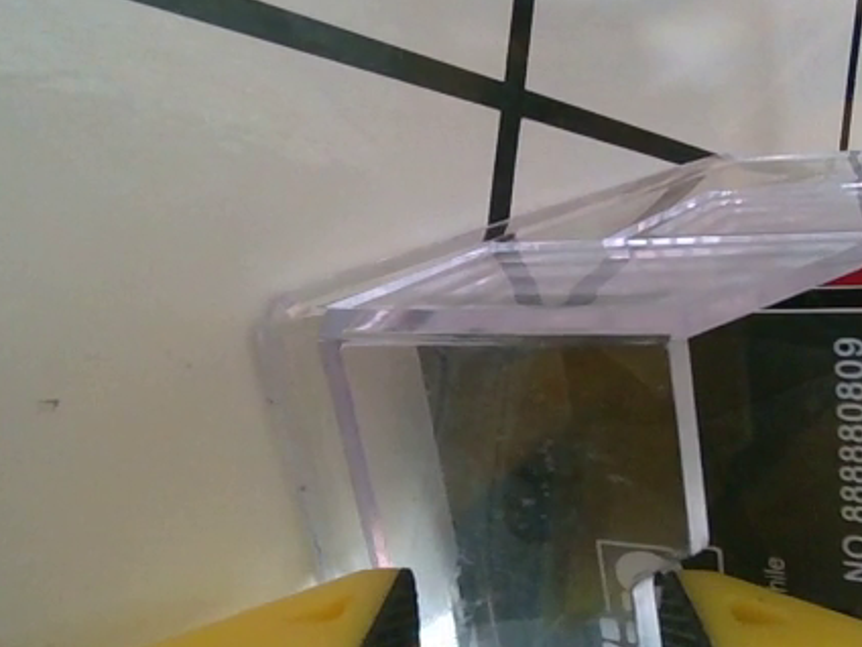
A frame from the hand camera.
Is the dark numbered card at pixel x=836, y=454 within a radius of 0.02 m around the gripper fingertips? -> No.
